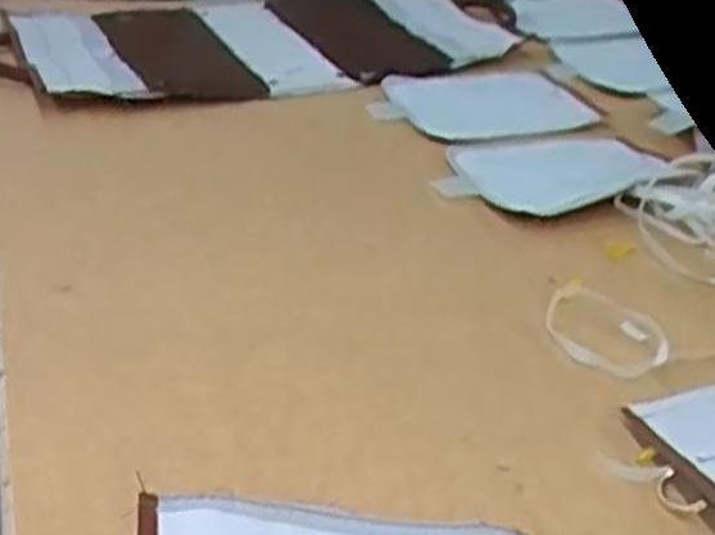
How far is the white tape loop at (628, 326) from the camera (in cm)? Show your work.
Edges: (547, 305), (666, 362)
True span ≈ 8.4 cm
Apparent span = √((666 − 547)² + (362 − 305)²) = 132 px
Focal length ≈ 910 px
Depth = focal length × true span ÷ apparent span = 910 × 8.4 ÷ 132 = 57.9 cm
